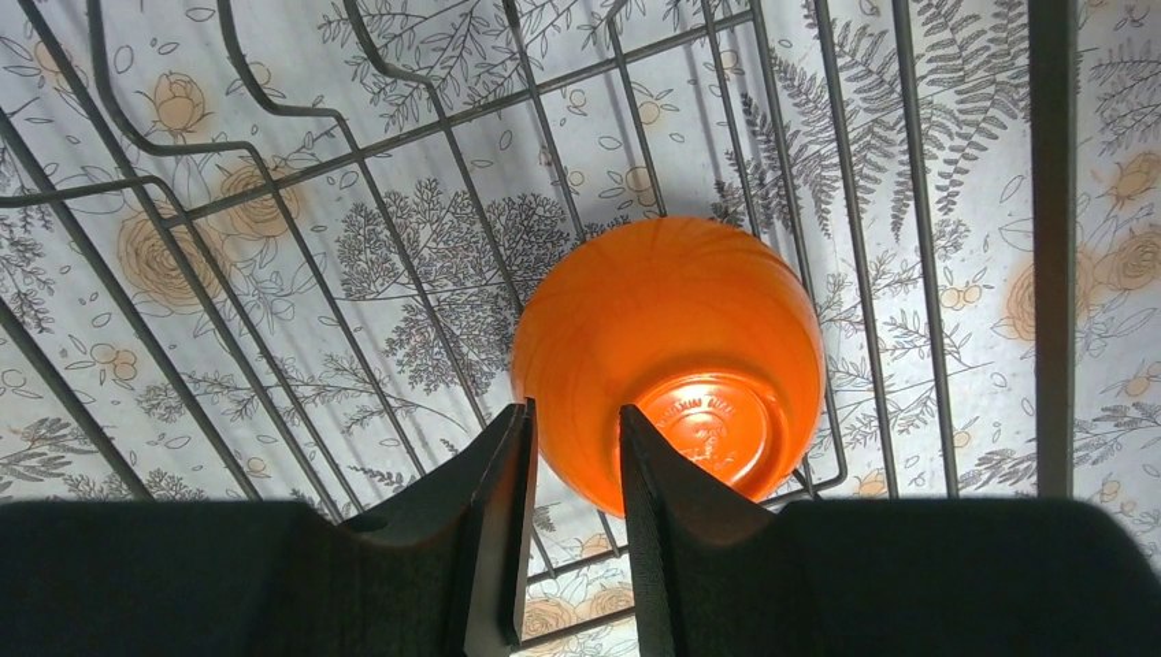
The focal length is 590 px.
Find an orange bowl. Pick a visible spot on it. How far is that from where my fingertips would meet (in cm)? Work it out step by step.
Where the fingertips would meet: pixel (574, 409), depth: about 14.9 cm
Orange bowl: pixel (667, 327), depth: about 17.5 cm
Forward = object depth - fingertip depth = 17.5 - 14.9 = 2.6 cm
Right of the fingertips: about 2.7 cm
Down from the fingertips: about -2.1 cm
Distance = sqrt(forward^2 + right^2 + down^2) = sqrt(2.6^2 + 2.7^2 + (-2.1)^2) = 4.3 cm
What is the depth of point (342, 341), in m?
0.24
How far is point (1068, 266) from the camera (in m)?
0.13
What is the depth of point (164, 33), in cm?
19.4
